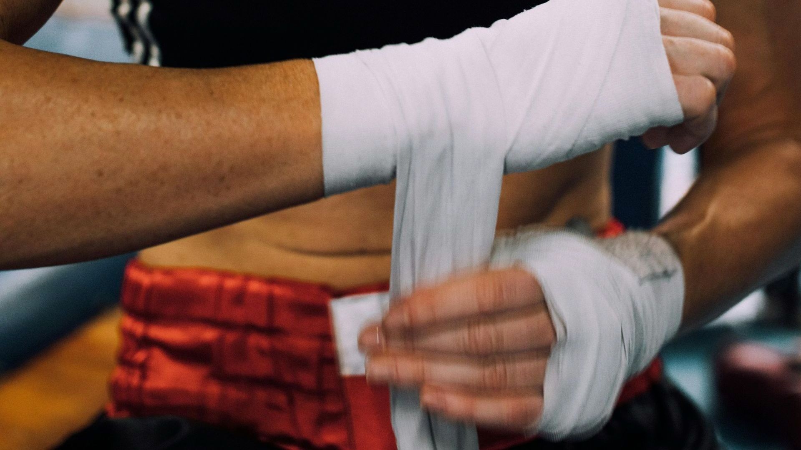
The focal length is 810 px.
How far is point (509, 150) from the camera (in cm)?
39.7
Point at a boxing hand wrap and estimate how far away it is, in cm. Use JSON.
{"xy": [596, 317], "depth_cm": 40.6}
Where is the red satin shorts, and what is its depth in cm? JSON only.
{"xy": [255, 358], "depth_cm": 54.6}
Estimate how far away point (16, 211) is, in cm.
36.0
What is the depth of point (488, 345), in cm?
39.8
